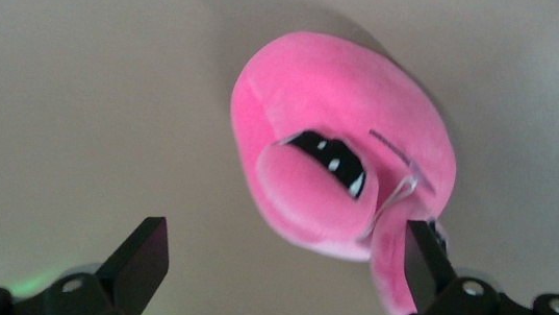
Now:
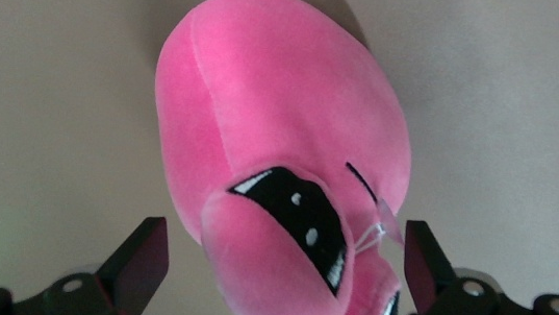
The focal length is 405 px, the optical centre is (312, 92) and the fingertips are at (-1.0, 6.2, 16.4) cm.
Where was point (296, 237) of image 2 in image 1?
[320, 162]
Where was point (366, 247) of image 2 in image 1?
[402, 197]
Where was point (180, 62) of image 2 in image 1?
[244, 91]
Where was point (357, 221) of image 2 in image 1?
[389, 175]
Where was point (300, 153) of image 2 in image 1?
[328, 124]
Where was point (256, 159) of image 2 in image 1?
[295, 130]
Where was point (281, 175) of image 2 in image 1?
[310, 133]
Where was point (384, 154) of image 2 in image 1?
[407, 125]
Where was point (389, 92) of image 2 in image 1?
[410, 85]
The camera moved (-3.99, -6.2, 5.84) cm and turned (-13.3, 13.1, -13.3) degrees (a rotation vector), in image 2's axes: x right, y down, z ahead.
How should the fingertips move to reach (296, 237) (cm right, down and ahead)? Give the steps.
Match in image 1: (320, 162)
Lens distortion: small
Without the rotation = (320, 162) rotated by (13.3, -13.1, 13.3) degrees = (221, 57)
Shift in y = 57 − 237 = -180 px
Pixels from centre = 57 − 92 = -35 px
Depth = (focal length × move down − pixels from centre × move ahead) / shift = (405 × (-6.2) − (-35) × 5.84) / (-180) = (-2511 − (-204.4)) / (-180) = -2306.6 / (-180) = 12.8 cm
Right of the camera = (x − centre x) × depth / focal length = (296 − 312) × 12.8 / 405 = -0.5 cm
Down from the camera = (y − centre y) × depth / focal length = (237 − 92) × 12.8 / 405 = 4.6 cm
From the fingertips = (right, down, depth) − fingertips = (-0.5, 4.6, 12.8) − (-1.0, 6.2, 16.4) = (0.5, -1.6, -3.6) cm
Between the fingers? no
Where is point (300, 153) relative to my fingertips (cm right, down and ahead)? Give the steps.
Match in image 1: (328, 124)
Lens distortion: small
Without the rotation = (328, 124) rotated by (13.3, -13.1, 13.3) degrees = (238, 21)
Shift in y = 21 − 153 = -132 px
Pixels from centre = 21 − 92 = -71 px
Depth = (focal length × move down − pixels from centre × move ahead) / shift = (405 × (-6.2) − (-71) × 5.84) / (-132) = (-2511 − (-414.64)) / (-132) = -2096.36 / (-132) = 15.9 cm
Right of the camera = (x − centre x) × depth / focal length = (300 − 312) × 15.9 / 405 = -0.5 cm
Down from the camera = (y − centre y) × depth / focal length = (153 − 92) × 15.9 / 405 = 2.4 cm
From the fingertips = (right, down, depth) − fingertips = (-0.5, 2.4, 15.9) − (-1.0, 6.2, 16.4) = (0.5, -3.8, -0.5) cm
Between the fingers? no
